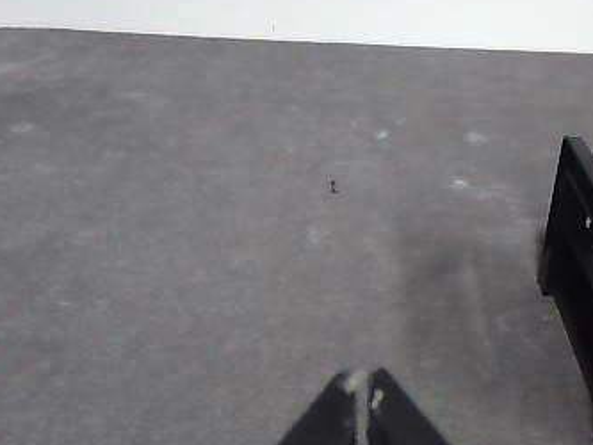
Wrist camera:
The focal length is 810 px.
What is the depth value of pixel (13, 390) in m? Digits only.
0.331
What is the distance between the camera and pixel (118, 442) in m? Digits only.
0.306
please estimate depth for pixel (346, 146)
(in m) Digits only.
0.532
Quick one: depth of pixel (396, 358) in m? Digits only.
0.345
